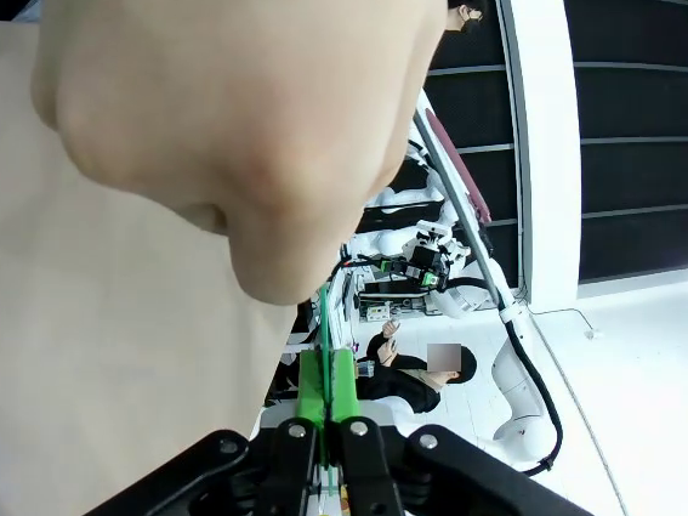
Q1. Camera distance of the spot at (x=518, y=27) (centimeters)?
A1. Roughly 370.6 cm from the viewpoint.

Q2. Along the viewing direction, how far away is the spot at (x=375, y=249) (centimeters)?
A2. I'd say 202.3 cm.

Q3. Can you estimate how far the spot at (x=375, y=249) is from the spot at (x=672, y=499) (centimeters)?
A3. Around 279.6 cm.

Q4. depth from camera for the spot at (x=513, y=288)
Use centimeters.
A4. The spot at (x=513, y=288) sits about 501.7 cm away.

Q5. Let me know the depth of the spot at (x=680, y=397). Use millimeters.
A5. The camera is 2963 mm from the spot at (x=680, y=397).

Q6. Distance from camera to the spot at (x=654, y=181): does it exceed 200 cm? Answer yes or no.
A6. Yes.

